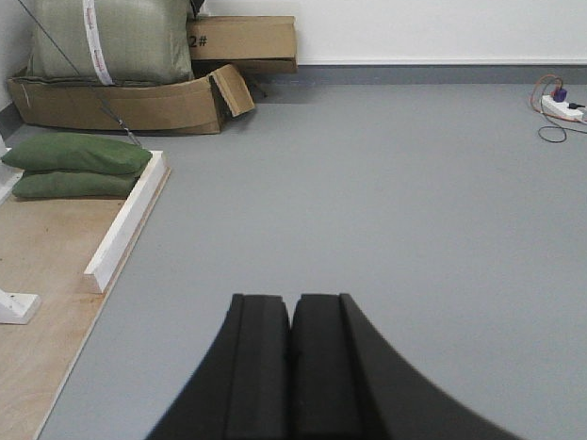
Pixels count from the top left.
Prompt: So is the point at <315, 233> further from the camera than 2 metres, would you say?
Response: No.

Prompt: As seen in the photo, which lies farther from the camera: the grey-green sack seen at <107, 36> or the point at <367, 120>?
Response: The point at <367, 120>.

Prompt: Is the point at <125, 262> or is the point at <271, 44> the farther one from the camera?
Response: The point at <271, 44>.

Prompt: Tell me the distance between the camera and the point at <92, 314>. In m, please. A rough figure will do.
Response: 1.3 metres.

Prompt: What distance is the point at <548, 221> from the camera at? In m, please. A rough figure will do.
Response: 1.6 metres.

